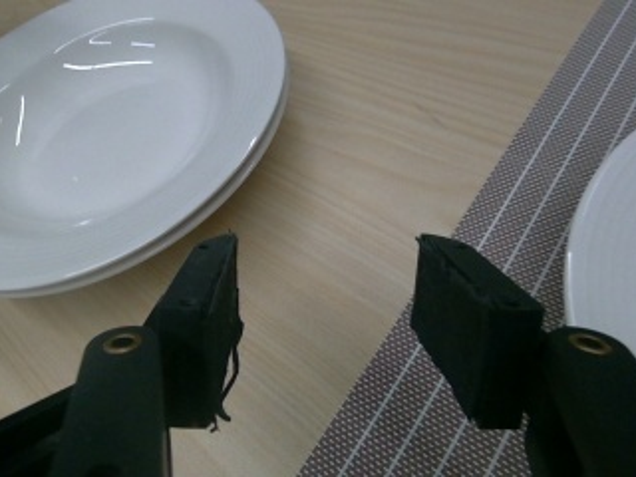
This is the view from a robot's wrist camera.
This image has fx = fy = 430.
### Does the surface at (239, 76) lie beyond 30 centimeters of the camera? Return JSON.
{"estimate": false}

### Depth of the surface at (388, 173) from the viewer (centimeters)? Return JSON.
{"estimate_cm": 21.4}

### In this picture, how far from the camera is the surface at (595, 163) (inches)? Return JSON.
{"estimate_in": 7.8}

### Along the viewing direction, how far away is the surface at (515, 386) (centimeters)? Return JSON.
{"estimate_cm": 7.5}

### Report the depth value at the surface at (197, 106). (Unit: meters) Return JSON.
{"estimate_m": 0.239}

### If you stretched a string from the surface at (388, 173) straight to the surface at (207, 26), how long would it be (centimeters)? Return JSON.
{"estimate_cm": 13.0}

